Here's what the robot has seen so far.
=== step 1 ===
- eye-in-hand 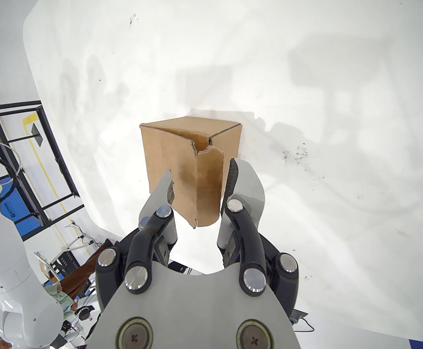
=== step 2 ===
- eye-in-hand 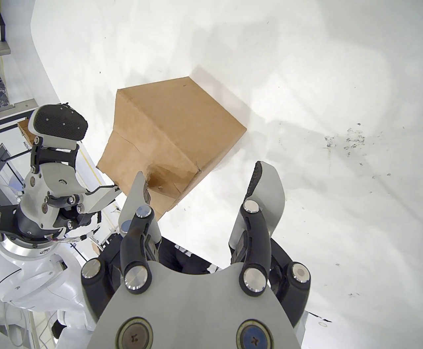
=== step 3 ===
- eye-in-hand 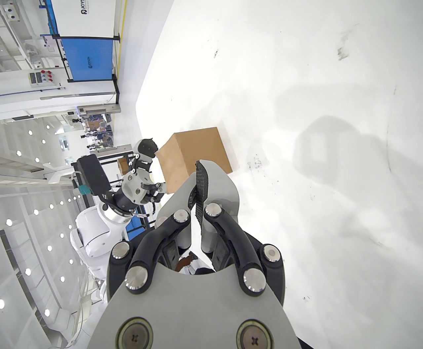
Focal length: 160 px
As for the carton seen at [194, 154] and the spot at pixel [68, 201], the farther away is the spot at pixel [68, 201].
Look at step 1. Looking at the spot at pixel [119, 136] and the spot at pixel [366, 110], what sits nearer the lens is the spot at pixel [366, 110].
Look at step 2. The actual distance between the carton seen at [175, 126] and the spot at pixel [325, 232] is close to 17.8 cm.
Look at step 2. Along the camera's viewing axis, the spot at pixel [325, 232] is 15.1 cm out.
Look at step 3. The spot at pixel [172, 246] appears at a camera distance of 7.7 cm.
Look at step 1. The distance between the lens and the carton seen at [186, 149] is 11.5 cm.
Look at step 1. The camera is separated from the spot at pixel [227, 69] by 16.8 cm.
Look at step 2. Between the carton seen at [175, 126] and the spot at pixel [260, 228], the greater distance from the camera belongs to the carton seen at [175, 126].
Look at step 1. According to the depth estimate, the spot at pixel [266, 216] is 21.8 cm from the camera.
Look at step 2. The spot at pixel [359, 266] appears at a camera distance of 14.4 cm.
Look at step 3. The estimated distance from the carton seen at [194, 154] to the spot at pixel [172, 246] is 16.6 cm.
